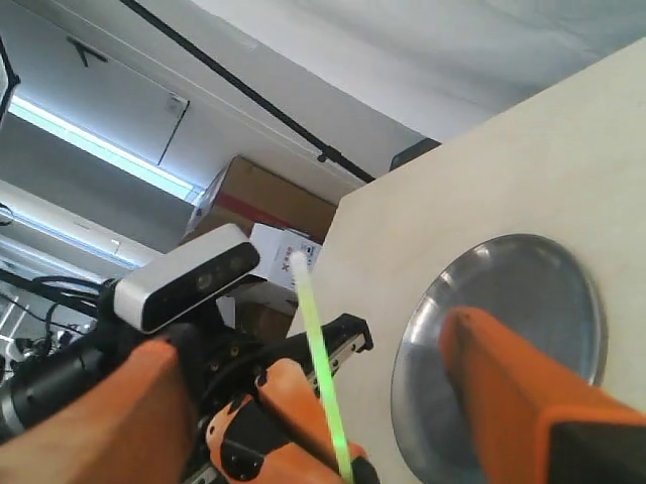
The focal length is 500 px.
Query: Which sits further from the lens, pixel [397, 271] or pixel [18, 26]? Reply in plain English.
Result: Comparing pixel [18, 26] with pixel [397, 271], the object at greater depth is pixel [18, 26].
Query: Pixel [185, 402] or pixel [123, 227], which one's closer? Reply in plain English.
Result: Of pixel [123, 227] and pixel [185, 402], the lower depth value goes to pixel [185, 402].
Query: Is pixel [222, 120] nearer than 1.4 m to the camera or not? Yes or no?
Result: no
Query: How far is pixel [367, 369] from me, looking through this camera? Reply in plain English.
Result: By my estimate, pixel [367, 369] is 0.68 m from the camera.
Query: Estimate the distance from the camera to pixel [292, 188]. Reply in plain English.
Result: The distance between the lens and pixel [292, 188] is 2.26 m.
